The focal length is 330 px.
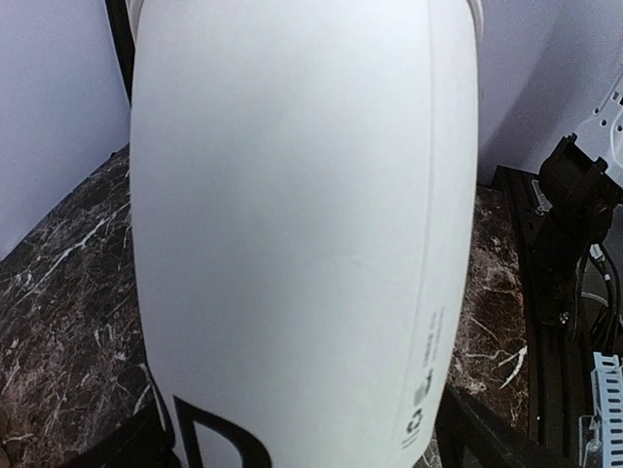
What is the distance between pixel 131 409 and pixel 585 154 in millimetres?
480

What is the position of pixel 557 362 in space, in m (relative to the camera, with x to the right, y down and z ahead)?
(0.250, 0.124, 0.246)

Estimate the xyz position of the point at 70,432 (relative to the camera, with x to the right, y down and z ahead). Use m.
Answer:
(-0.213, 0.180, 0.217)

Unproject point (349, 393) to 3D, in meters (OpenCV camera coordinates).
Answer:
(0.007, 0.023, 0.044)

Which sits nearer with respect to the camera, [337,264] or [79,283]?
[337,264]

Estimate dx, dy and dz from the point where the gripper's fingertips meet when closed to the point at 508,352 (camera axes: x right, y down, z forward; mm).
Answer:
(193, 57, 171)

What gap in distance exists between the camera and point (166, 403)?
0.188ft

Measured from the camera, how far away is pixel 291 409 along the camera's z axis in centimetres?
4.5

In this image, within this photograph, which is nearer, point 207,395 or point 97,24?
point 207,395

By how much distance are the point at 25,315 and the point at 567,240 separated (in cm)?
63.3

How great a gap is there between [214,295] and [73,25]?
2.250 feet

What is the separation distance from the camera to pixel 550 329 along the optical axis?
0.894ft

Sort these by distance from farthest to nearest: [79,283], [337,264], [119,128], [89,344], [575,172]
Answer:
1. [119,128]
2. [79,283]
3. [89,344]
4. [575,172]
5. [337,264]

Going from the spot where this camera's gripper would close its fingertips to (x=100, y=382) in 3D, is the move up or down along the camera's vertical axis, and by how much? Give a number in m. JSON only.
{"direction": "down", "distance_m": 0.086}

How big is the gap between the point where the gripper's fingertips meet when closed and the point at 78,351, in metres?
0.310

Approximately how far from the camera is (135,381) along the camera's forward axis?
0.858 feet

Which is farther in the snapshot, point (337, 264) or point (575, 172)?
point (575, 172)

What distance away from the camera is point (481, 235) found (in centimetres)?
37.7

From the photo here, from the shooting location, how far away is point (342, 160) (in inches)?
1.57

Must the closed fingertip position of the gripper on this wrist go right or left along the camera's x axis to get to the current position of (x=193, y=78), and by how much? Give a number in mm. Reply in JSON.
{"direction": "left", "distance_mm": 18}

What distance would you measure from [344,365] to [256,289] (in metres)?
0.016

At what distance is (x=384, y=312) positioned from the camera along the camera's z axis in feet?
0.144

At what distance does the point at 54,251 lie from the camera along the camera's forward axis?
391 millimetres

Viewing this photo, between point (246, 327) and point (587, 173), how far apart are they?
1.098 ft

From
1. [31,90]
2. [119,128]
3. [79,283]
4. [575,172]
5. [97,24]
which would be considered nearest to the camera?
[575,172]

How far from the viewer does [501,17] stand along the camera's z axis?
0.343 m

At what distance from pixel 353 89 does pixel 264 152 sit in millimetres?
14
